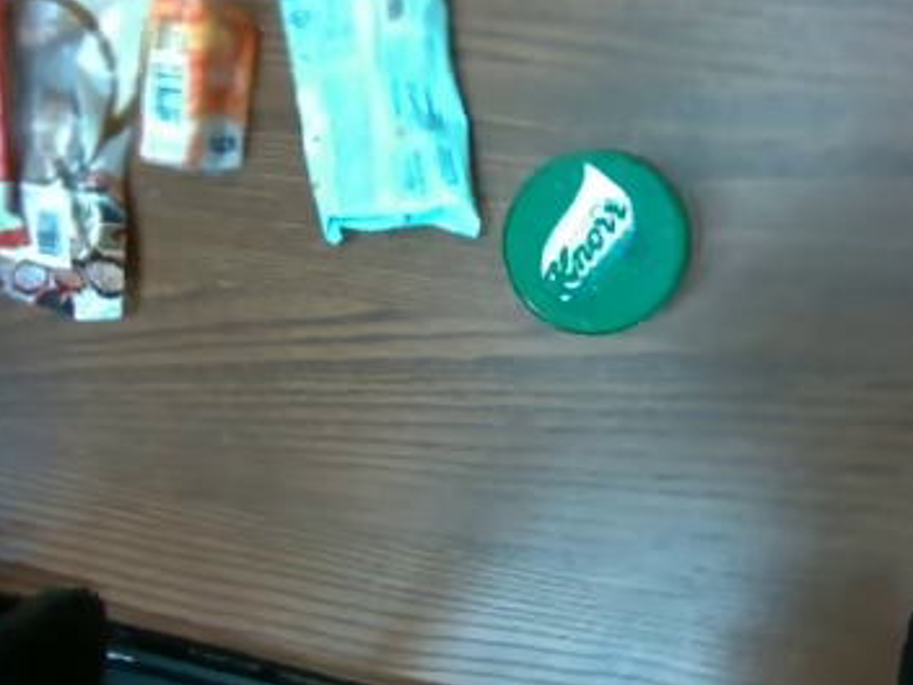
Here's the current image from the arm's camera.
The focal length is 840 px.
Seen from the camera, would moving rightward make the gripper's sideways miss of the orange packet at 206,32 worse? Yes
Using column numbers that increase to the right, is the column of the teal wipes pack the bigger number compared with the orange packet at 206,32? Yes
